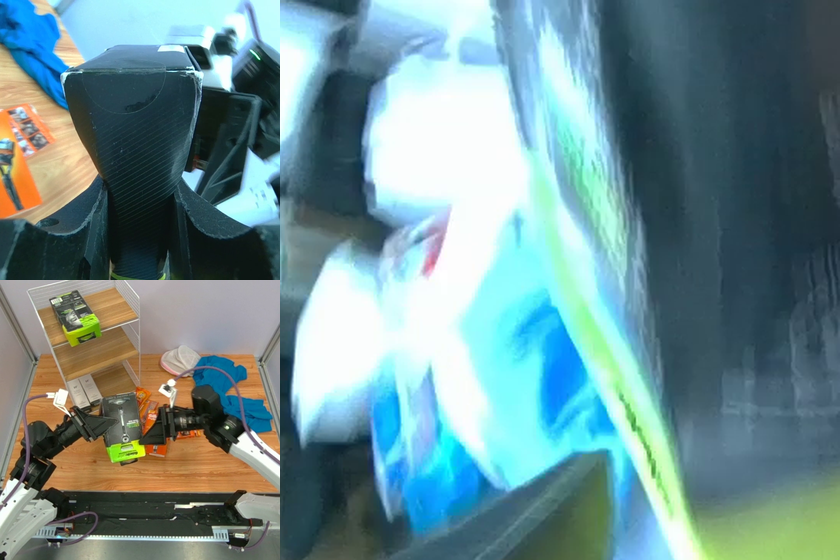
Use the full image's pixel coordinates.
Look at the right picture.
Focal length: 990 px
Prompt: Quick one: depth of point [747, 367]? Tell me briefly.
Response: Point [747, 367] lies at roughly 4.8in from the camera.

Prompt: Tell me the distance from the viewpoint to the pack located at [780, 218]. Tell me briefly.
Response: The pack located at [780, 218] lies at roughly 4.3in from the camera.

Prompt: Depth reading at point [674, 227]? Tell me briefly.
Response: The z-distance from the camera to point [674, 227] is 4.3in.

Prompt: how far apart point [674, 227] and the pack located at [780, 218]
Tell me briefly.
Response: Measured in 3D, the distance from point [674, 227] to the pack located at [780, 218] is 0.5in.

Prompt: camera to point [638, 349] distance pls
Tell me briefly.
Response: The estimated depth of point [638, 349] from the camera is 4.9in.

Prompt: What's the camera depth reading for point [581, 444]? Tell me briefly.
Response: In camera coordinates, point [581, 444] has a depth of 31.3in.

